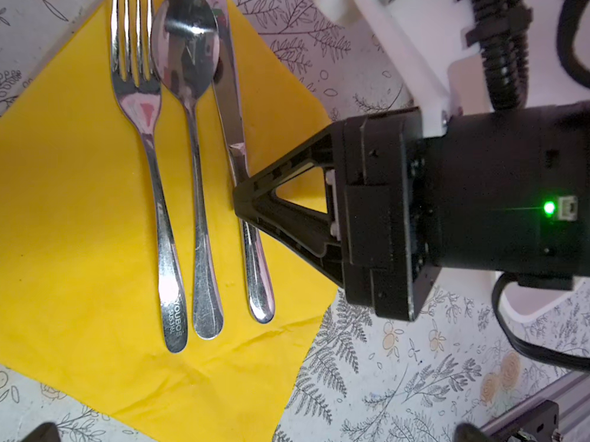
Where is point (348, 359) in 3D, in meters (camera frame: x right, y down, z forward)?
(0.036, 0.092, 0.284)

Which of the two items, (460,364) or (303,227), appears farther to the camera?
(460,364)

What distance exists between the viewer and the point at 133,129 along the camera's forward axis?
183 millimetres

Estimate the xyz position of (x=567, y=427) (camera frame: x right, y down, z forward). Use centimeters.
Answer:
(32.6, 23.3, 51.2)

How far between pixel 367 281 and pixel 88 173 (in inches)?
5.11

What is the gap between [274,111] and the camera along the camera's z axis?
0.760 ft

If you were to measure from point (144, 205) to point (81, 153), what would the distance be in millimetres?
36

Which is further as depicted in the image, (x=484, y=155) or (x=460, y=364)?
(x=460, y=364)

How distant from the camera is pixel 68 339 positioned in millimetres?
171

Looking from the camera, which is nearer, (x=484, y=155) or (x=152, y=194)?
(x=484, y=155)

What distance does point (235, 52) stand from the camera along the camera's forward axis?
0.704 feet

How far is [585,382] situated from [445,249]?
20.95 inches

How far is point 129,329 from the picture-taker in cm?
18.7

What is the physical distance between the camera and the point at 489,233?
0.141 meters

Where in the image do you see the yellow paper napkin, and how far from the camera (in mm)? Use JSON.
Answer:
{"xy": [39, 240], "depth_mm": 162}

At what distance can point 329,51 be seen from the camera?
257 mm

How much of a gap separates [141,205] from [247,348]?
0.099 metres

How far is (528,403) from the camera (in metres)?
0.453
